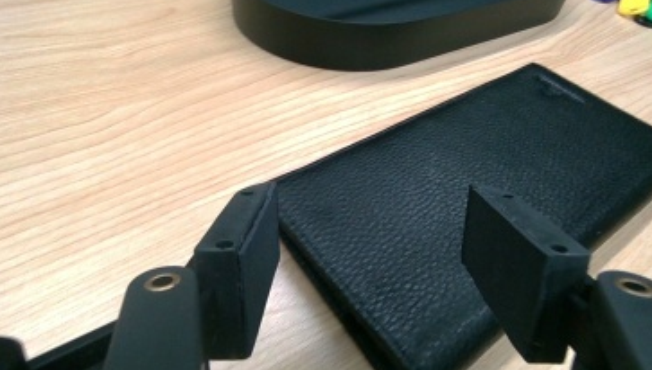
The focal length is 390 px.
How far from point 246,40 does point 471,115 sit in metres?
0.147

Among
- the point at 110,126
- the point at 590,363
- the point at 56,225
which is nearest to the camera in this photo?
the point at 590,363

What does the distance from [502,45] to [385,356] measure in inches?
9.60

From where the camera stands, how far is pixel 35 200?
15.4cm

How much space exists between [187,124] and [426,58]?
15.4cm

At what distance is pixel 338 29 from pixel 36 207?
0.539ft

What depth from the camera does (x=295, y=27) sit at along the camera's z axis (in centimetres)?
22.0

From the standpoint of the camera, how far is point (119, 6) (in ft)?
0.862

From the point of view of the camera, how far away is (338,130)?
0.199 m

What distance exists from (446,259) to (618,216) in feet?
0.269

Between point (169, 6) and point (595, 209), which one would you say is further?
point (169, 6)

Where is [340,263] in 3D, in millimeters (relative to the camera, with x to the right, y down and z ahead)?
(5, 27, 134)

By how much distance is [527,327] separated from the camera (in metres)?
0.073

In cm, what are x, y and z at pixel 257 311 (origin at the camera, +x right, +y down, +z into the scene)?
(-1.4, 2.6, 8.0)

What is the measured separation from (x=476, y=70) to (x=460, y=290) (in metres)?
0.170

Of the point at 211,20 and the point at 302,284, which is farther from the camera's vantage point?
the point at 211,20

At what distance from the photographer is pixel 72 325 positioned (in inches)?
4.86

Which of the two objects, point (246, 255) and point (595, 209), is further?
point (595, 209)

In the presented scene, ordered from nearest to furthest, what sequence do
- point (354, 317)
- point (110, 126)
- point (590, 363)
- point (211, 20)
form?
point (590, 363), point (354, 317), point (110, 126), point (211, 20)

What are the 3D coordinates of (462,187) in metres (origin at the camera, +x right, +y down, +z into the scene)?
(0.057, 0.001, 0.162)

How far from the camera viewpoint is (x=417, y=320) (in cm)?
12.1

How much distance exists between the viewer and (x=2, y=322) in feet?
0.401

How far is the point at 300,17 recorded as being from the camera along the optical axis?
0.214 m
